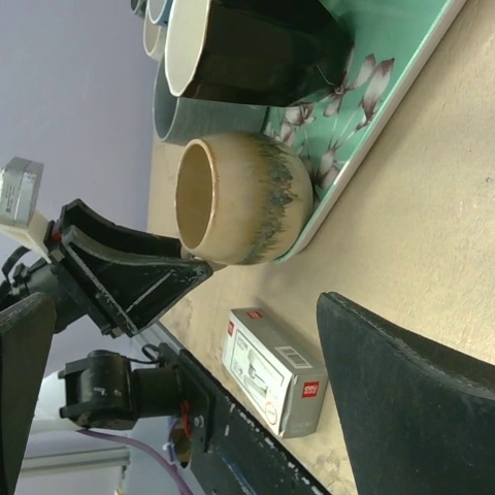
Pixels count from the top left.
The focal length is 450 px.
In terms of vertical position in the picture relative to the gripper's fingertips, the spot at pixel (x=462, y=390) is further down.
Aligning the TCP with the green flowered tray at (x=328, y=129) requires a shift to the right.
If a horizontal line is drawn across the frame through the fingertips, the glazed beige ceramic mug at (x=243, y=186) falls above it.
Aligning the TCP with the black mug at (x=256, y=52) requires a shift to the right.
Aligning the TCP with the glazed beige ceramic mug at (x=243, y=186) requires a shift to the right.
